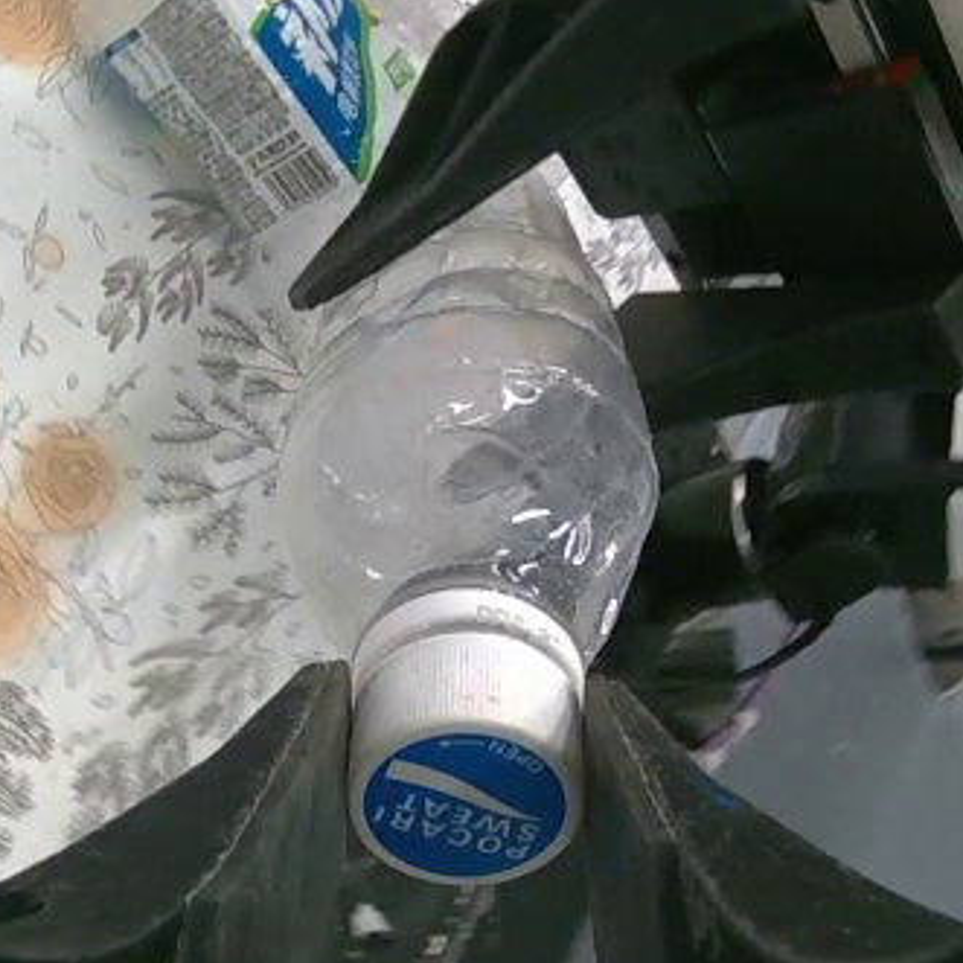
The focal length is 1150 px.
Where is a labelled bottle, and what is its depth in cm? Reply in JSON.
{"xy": [464, 458], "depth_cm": 17.6}
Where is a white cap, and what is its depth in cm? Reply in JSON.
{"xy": [464, 670], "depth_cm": 13.9}
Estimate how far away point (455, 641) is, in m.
0.143
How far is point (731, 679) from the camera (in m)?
0.559
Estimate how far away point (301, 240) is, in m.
0.353
